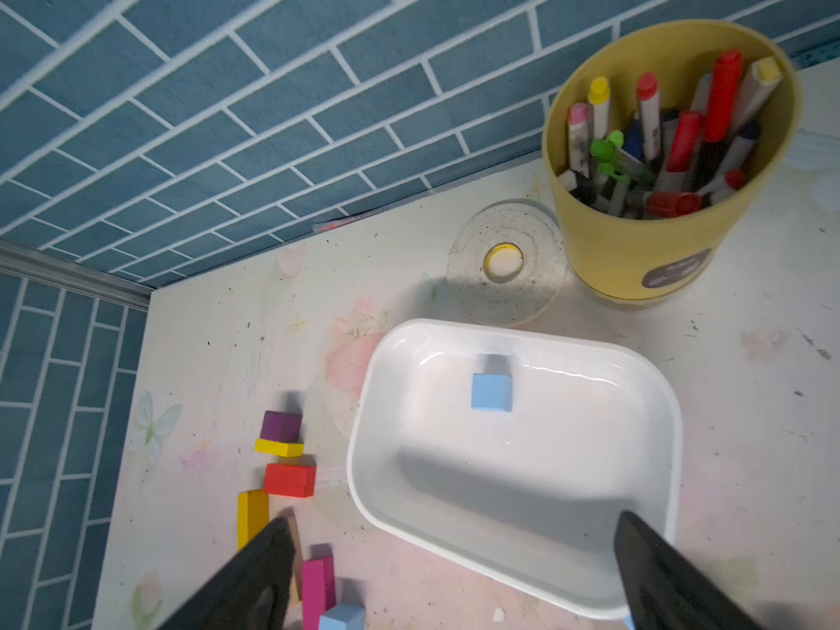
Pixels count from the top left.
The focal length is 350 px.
> which is further from the gripper's fingertips, the tape roll or the white dish located at (508, 491)? give the object's name.
Options: the tape roll | the white dish
the tape roll
> Say left or right: where is the small cube located at (491, 386) relative to the gripper in the picture?
Options: right | left
right
> Advancing 7.9 cm: do the gripper fingertips stop short of the small cube located at (491, 386)?
Options: No | Yes
Yes
> Does the small cube located at (491, 386) need to move down or up in the image so that it reaches the tape roll?
Options: down | up
up
